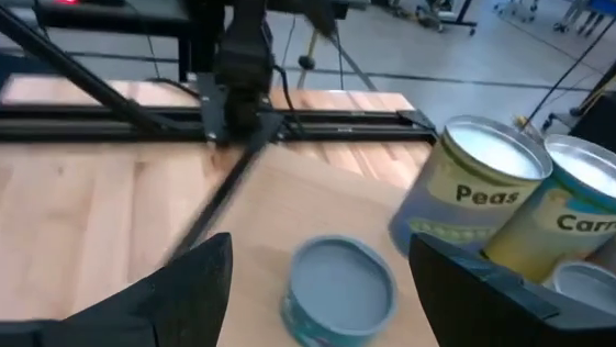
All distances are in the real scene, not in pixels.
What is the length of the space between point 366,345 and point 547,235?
13.7 cm

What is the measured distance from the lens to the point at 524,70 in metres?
3.90

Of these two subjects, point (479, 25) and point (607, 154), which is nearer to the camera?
point (607, 154)

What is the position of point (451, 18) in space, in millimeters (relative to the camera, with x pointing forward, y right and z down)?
(4623, 1816, -1964)

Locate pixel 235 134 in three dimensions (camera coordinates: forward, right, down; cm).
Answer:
(55.9, -11.4, -6.1)

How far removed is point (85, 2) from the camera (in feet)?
2.51

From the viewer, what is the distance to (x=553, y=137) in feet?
0.85

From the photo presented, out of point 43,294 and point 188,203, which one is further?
point 188,203

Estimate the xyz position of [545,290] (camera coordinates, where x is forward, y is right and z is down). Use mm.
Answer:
(70, 46, 23)

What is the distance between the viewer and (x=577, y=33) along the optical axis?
5058mm

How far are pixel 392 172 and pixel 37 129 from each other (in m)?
0.54

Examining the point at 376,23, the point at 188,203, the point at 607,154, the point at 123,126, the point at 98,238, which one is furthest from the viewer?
the point at 376,23

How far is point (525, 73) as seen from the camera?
12.673ft

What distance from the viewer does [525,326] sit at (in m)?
0.06

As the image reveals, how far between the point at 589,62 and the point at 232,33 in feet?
16.56

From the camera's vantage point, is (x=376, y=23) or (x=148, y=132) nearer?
(x=148, y=132)

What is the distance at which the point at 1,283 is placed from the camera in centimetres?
32.5

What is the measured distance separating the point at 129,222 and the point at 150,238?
3.7 cm

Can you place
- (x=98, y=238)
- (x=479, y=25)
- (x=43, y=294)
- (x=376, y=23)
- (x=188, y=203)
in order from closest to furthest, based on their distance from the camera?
(x=43, y=294) < (x=98, y=238) < (x=188, y=203) < (x=376, y=23) < (x=479, y=25)

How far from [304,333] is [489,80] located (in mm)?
3888

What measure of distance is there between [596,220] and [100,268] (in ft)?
1.38

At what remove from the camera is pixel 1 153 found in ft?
1.46

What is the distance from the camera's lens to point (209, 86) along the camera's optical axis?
643 millimetres
